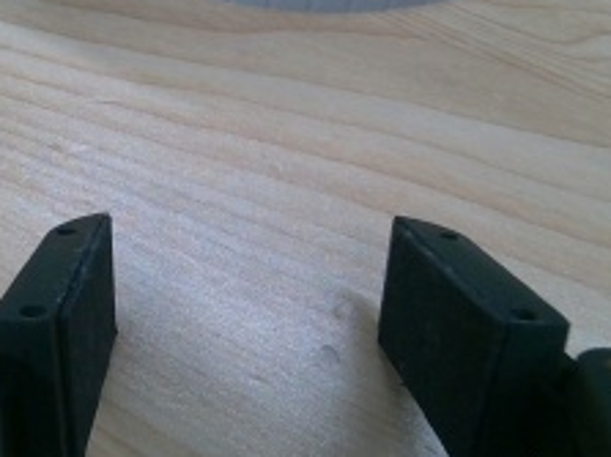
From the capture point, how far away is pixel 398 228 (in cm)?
9.4

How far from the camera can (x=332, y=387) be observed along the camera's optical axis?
0.10m

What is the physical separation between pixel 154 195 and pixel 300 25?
0.202 feet

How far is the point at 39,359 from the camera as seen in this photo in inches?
2.49

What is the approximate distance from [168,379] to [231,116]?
61 mm

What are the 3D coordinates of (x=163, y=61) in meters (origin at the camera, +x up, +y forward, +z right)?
(0.040, 0.139, -0.034)

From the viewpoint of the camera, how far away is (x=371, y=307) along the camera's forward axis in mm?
114

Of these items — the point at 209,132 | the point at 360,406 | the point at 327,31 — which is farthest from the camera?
the point at 327,31

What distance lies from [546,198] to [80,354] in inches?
4.03

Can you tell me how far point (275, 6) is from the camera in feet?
0.50

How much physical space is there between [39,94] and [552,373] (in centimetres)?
11.4

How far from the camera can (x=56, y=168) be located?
119 millimetres

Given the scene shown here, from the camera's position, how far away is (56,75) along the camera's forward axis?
0.13 metres

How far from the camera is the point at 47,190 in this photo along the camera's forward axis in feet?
0.38

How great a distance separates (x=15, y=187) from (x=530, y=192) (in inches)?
4.23

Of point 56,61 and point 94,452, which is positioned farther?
point 56,61

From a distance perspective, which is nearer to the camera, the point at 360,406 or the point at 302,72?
the point at 360,406

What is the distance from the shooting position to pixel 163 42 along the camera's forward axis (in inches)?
5.60

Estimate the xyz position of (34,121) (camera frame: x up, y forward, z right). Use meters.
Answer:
(0.024, 0.125, -0.060)

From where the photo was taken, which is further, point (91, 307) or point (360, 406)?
point (360, 406)

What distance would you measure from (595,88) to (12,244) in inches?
5.37

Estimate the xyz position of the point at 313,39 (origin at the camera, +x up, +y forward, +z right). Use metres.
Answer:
(0.046, 0.149, 0.001)

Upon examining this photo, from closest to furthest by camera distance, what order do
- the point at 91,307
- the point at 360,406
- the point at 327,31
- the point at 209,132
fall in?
the point at 91,307, the point at 360,406, the point at 209,132, the point at 327,31
